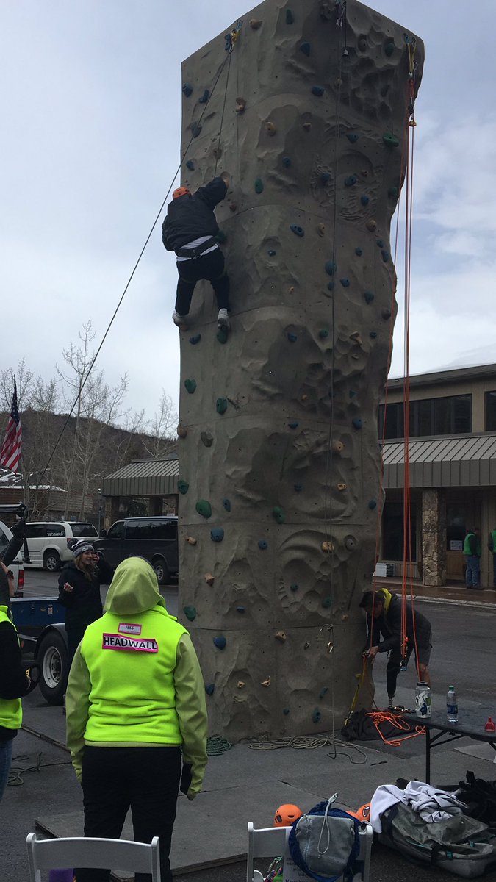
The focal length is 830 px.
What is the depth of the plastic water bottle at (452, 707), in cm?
625.8
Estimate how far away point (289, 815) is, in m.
4.609
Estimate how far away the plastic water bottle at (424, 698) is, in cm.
641.0
